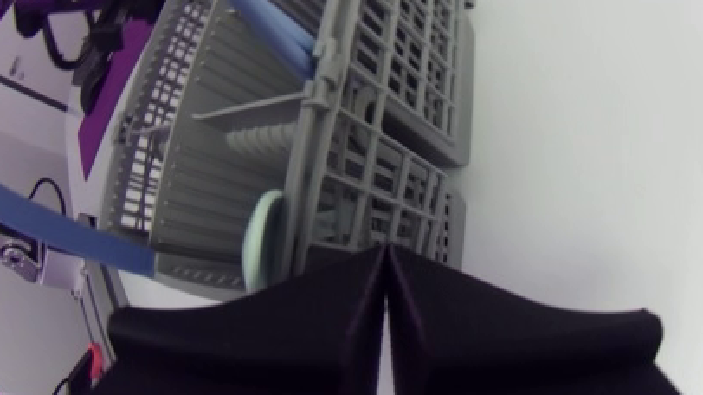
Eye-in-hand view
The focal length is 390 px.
Checking: how far is pixel <617, 40> from my camera right now (cm)? Return JSON. Answer: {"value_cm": 15.3}
From pixel <492, 262>, how far is pixel <527, 158> (cm)? Return JSON. Answer: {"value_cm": 5.3}
Looking at this photo, is pixel <527, 158> or pixel <691, 283> farther from where the picture was taken? Return JSON. Answer: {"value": "pixel <527, 158>"}
depth from camera for pixel <679, 68>
Give it in cm. Return JSON. Answer: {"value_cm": 13.1}
